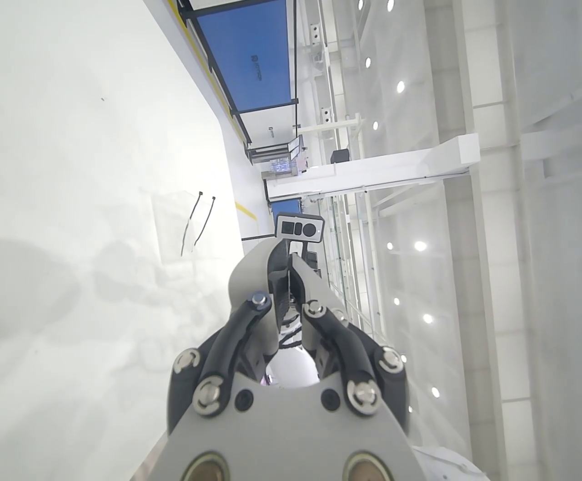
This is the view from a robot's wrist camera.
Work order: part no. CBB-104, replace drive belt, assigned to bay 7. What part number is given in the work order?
The part number is CBB-104.
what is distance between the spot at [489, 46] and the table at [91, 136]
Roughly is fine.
About 3.9 m.
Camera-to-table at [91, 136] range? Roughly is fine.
About 0.2 m.
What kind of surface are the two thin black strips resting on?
They are resting on a smooth white surface.
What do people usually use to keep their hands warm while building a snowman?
Gloves or mittens
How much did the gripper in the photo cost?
The photo can't show that
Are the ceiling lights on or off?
The ceiling lights are on.
